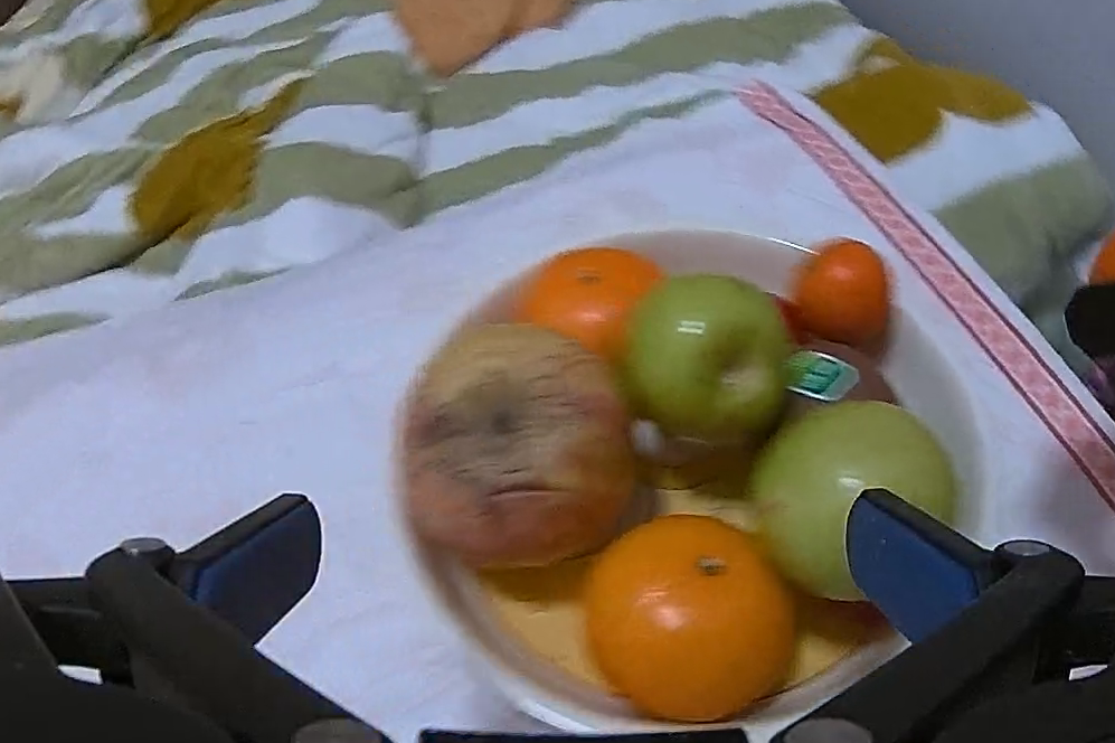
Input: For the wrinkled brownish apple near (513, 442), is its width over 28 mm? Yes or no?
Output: yes
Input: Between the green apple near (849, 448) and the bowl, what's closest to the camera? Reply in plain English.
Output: Of the two, the green apple near (849, 448) and the bowl, the one nearest the camera is the green apple.
